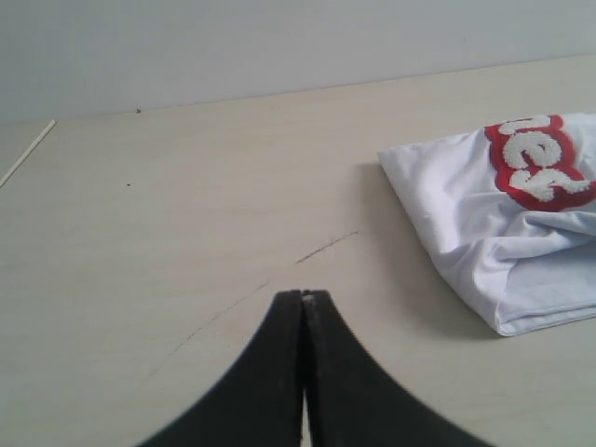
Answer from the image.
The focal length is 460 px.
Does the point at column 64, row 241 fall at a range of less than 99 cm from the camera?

yes

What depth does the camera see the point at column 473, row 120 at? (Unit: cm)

53.6

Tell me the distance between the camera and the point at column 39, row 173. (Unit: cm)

56.3

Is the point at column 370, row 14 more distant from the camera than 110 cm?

no

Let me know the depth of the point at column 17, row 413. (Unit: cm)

30.2

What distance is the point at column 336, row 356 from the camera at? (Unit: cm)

8.4

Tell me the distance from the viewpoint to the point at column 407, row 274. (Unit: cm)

35.4

